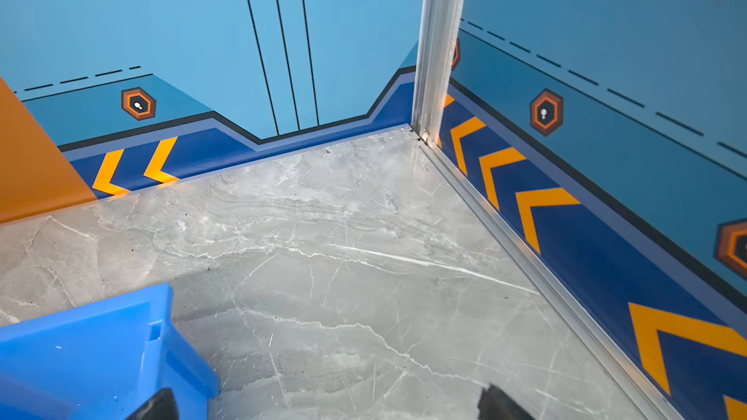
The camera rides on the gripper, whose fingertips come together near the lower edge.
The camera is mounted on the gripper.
tcp to the bin near (x=45, y=390) along the approach axis, how far
A rough figure will do. 108 millimeters.
Looking at the image, is the bin near (x=45, y=390) situated on the gripper's left or right? Left.
